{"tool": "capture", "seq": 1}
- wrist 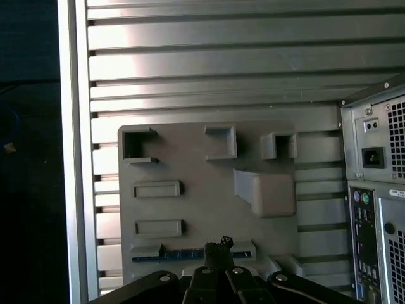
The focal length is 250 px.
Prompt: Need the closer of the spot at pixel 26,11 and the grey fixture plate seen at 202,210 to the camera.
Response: The grey fixture plate seen at 202,210

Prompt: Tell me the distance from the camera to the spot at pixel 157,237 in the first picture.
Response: 30.3 centimetres

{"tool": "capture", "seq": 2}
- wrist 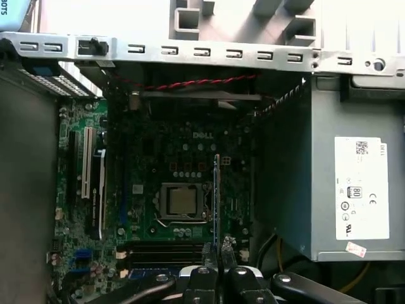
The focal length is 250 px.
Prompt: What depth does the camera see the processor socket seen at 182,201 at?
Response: 31.4 centimetres

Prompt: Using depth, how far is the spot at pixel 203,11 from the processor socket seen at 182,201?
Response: 25.4 centimetres

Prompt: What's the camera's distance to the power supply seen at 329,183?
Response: 18.9 centimetres

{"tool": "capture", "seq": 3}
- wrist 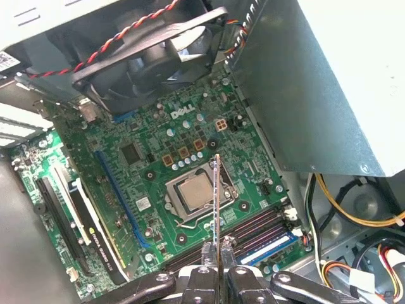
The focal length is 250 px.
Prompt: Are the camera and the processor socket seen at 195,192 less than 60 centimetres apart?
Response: Yes

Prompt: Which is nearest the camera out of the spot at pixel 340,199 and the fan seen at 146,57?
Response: The fan seen at 146,57

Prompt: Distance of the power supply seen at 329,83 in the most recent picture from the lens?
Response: 14.6 centimetres

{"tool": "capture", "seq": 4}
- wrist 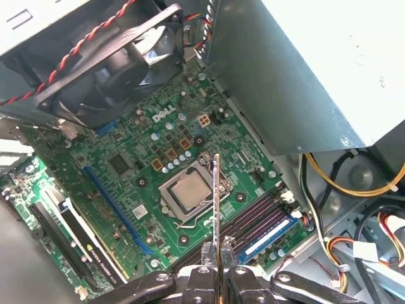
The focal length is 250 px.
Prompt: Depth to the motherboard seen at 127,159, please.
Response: 26.6 centimetres

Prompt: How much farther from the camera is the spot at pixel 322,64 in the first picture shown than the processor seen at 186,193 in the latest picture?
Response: 5.8 centimetres

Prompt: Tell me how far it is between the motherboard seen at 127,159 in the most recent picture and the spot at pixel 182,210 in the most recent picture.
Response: 8.0 centimetres

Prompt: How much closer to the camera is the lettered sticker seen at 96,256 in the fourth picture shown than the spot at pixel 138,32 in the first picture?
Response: 12.6 centimetres

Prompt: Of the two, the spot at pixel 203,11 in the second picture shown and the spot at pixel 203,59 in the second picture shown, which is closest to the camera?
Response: The spot at pixel 203,59 in the second picture shown

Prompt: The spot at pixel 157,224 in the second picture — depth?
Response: 31.6 centimetres

